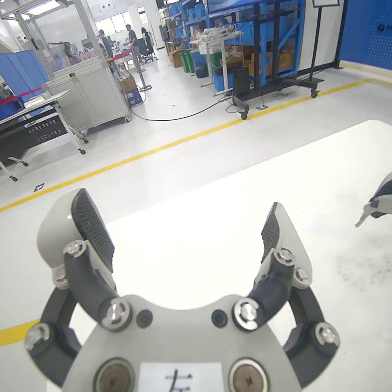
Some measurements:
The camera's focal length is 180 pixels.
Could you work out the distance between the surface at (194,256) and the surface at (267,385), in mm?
311 mm

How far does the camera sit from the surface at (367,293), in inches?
10.3 in

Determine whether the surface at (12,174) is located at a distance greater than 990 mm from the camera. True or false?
true

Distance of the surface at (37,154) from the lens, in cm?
275.4 cm

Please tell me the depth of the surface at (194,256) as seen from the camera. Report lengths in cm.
35.3 cm

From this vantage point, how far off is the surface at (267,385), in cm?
4.9 cm

